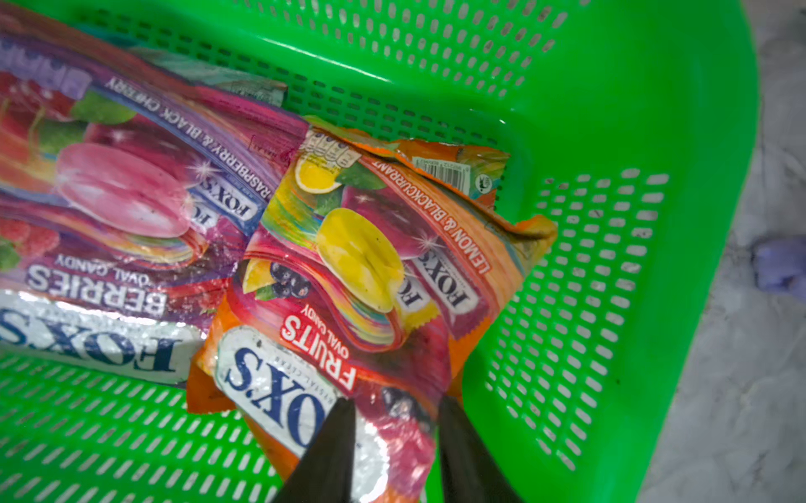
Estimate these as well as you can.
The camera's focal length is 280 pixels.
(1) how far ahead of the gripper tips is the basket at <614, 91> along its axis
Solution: About 8.4 centimeters.
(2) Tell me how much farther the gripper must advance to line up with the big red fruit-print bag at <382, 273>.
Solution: It's 3.7 centimeters.
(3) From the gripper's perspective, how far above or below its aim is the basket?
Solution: Target offset 9.1 centimeters up.
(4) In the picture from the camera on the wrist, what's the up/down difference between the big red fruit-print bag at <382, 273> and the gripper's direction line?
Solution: You need 2.8 centimeters up.
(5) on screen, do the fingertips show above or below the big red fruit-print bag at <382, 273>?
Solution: In the photo, the fingertips are below the big red fruit-print bag at <382, 273>.
